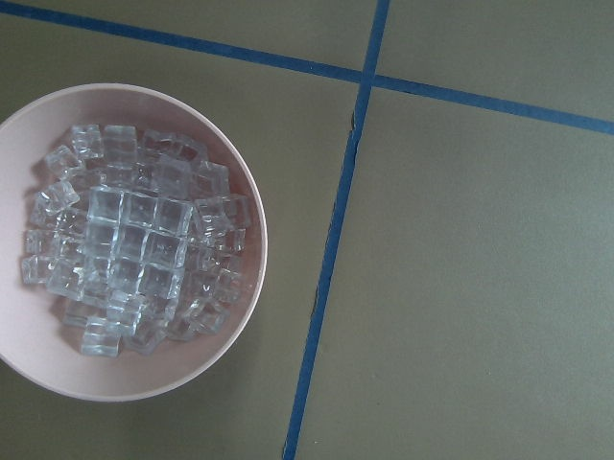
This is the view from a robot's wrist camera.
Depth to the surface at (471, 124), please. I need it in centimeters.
Roughly 36.9 cm from the viewpoint.
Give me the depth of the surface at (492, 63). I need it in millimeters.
The depth is 368 mm.
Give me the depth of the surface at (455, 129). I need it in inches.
14.5 in from the camera.
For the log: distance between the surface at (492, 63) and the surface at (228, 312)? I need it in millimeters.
roughly 293 mm
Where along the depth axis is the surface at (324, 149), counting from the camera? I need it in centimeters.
The surface at (324, 149) sits about 37.1 cm away.
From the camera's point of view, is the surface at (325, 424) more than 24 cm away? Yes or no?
Yes.
